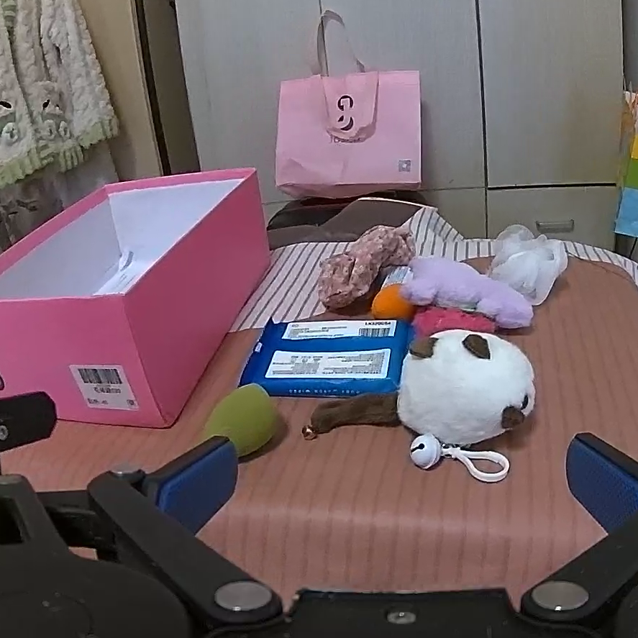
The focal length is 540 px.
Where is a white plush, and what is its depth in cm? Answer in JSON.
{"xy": [464, 388], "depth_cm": 29.8}
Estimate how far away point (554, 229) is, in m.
1.316
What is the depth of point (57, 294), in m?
0.474
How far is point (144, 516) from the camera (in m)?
0.070
